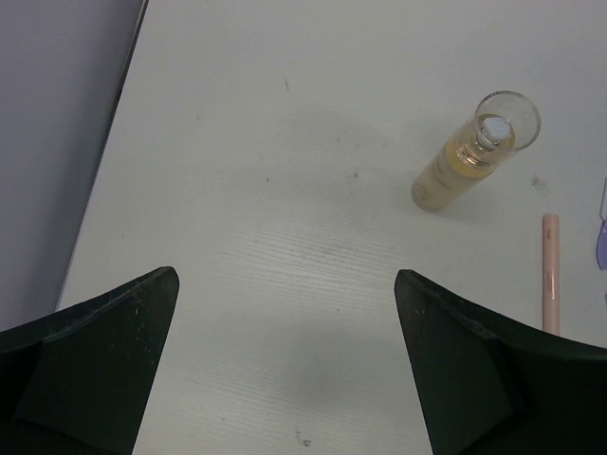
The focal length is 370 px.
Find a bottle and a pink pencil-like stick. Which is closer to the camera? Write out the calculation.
Bottle: at (505, 125), depth ~ 23.6 cm
Pink pencil-like stick: at (551, 279), depth ~ 36.6 cm
Comparison: 23.6 < 36.6
Closer: bottle
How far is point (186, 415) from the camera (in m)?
0.36
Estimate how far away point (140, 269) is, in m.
0.39
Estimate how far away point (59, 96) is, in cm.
40.1
